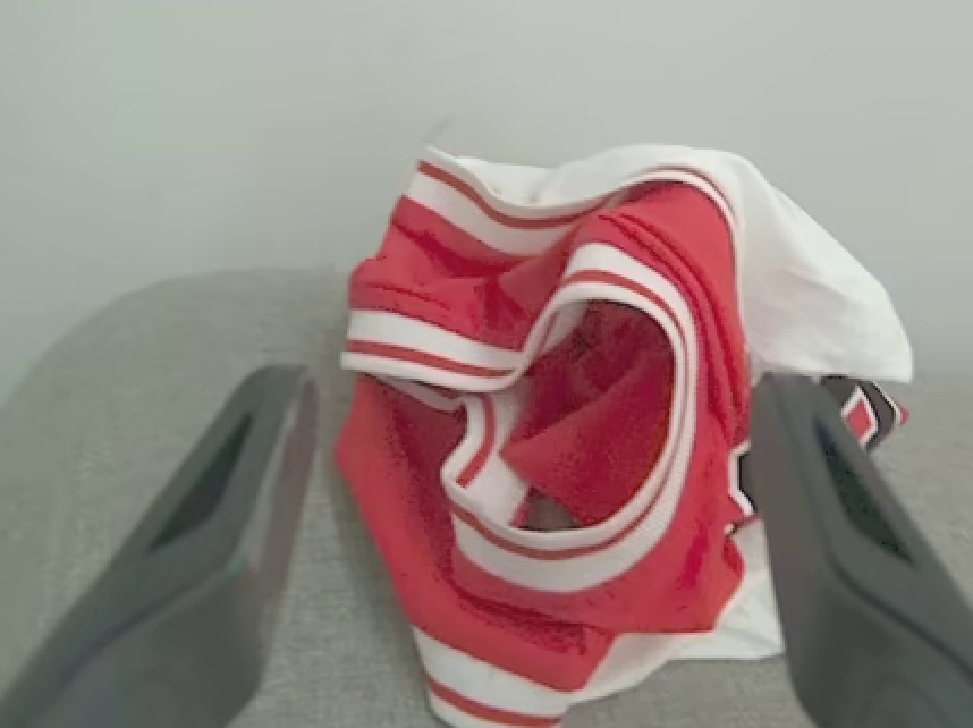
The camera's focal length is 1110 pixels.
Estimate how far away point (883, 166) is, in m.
0.592
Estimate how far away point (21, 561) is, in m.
0.297
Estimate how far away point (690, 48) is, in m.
0.531
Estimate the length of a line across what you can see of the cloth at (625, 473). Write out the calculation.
Real size ≈ 13.0 cm
Endpoints: (619, 151), (630, 684)
Apparent size = √((630 − 619)² + (684 − 151)²) = 533 px
